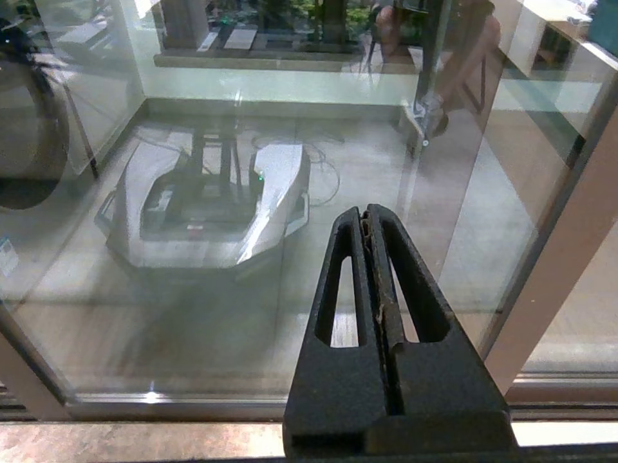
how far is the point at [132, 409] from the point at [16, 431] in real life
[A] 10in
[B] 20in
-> A
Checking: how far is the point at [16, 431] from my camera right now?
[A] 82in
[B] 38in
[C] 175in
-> B
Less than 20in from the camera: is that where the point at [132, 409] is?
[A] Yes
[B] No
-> B
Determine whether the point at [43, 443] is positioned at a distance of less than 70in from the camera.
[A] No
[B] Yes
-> B
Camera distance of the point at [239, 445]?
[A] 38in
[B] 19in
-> A
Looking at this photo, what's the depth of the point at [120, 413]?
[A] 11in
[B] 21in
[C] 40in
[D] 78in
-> C
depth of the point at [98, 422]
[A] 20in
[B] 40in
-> B
